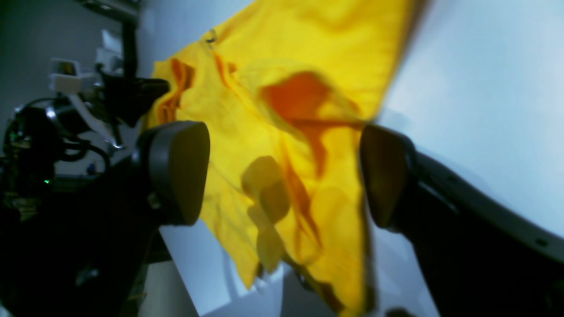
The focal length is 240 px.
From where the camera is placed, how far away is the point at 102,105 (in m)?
0.362
